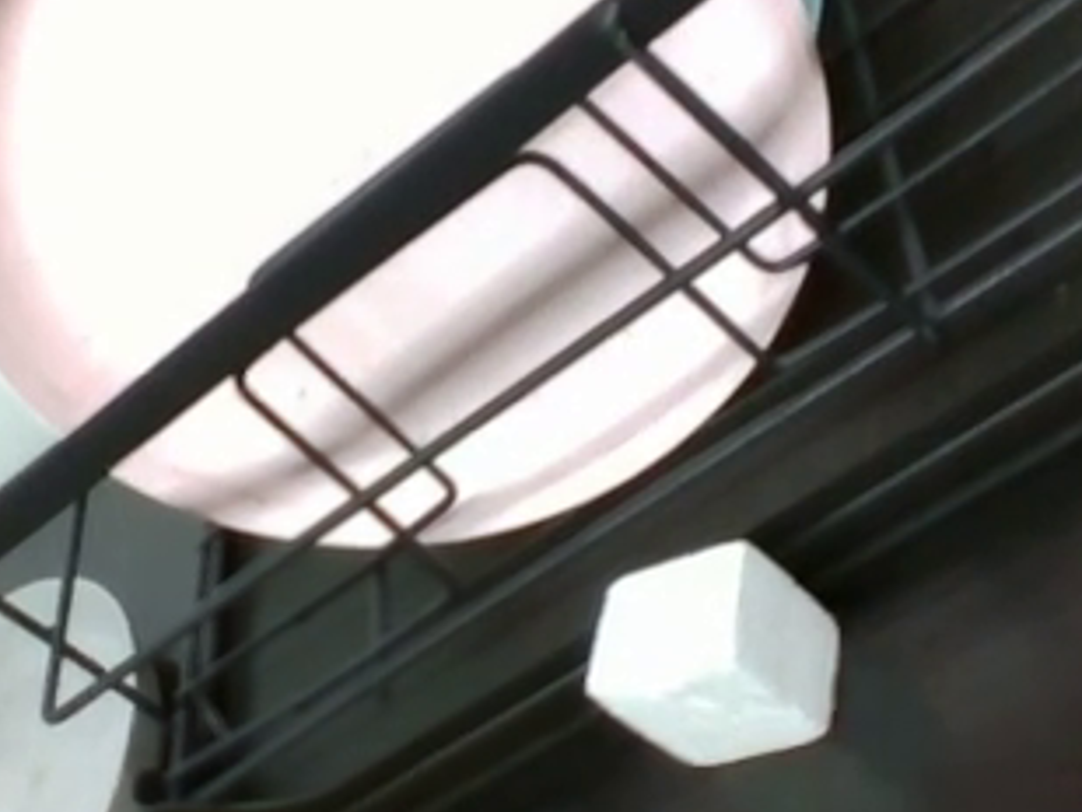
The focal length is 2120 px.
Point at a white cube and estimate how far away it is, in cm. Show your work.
Location: (712, 652)
Opposite edges: (586, 689), (838, 626)
Size in pixels = √((838 − 586)² + (689 − 626)²) = 260 px
Physical size ≈ 5.2 cm
Distance from the camera = focal length × physical size ÷ size in pixels = 2120 × 5.2 ÷ 260 = 42.4 cm
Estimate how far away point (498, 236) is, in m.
0.454
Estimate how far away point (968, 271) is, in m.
0.434
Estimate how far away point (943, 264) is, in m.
0.424
